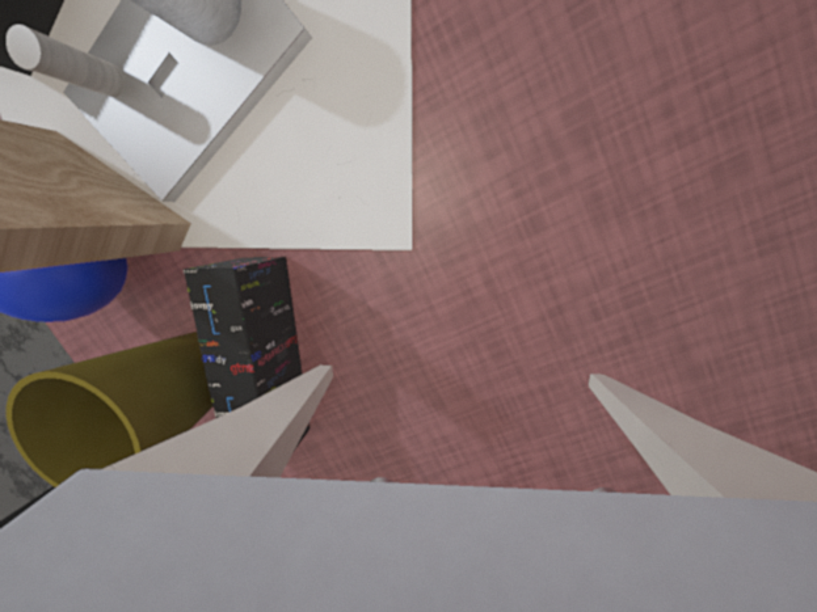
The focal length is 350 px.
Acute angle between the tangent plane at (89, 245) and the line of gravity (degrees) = 0
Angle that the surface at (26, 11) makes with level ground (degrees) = 90
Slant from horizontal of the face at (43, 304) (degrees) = 50
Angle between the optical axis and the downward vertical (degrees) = 17
